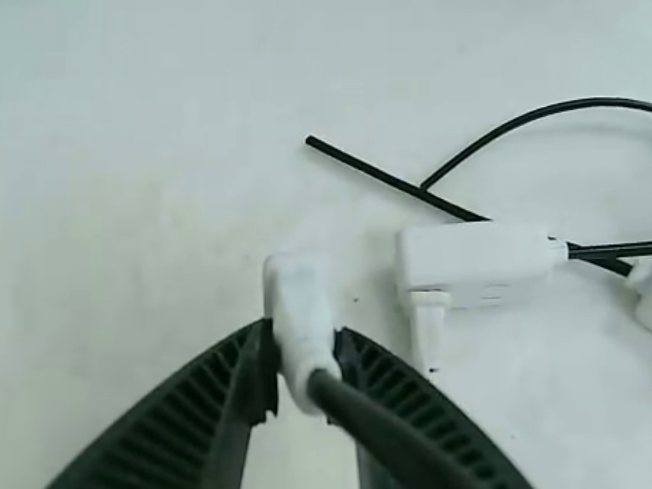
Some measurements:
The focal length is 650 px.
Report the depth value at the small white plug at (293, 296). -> roughly 13.7 cm
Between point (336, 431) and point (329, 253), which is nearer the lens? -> point (336, 431)
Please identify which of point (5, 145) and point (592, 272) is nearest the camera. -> point (592, 272)
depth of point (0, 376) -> roughly 22.7 cm
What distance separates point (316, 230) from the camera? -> roughly 25.3 cm
